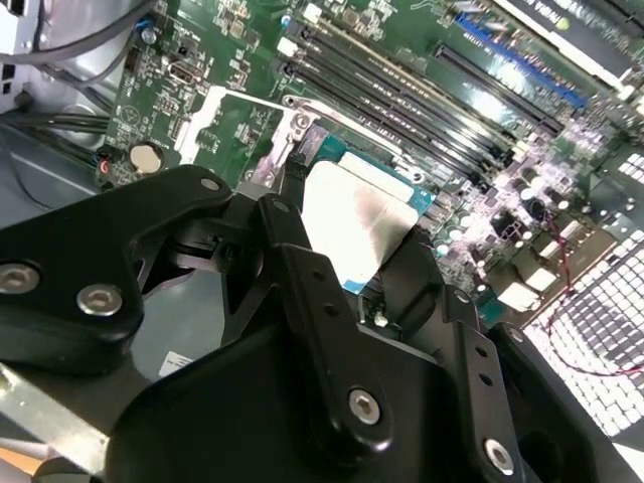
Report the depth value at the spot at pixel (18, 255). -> ~6.1 cm
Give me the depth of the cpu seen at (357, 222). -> ~14.6 cm
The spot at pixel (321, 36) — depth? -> ~21.8 cm
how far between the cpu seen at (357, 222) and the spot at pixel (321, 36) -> ~12.8 cm
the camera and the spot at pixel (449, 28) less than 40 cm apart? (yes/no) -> yes
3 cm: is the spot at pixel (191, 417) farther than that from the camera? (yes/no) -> yes
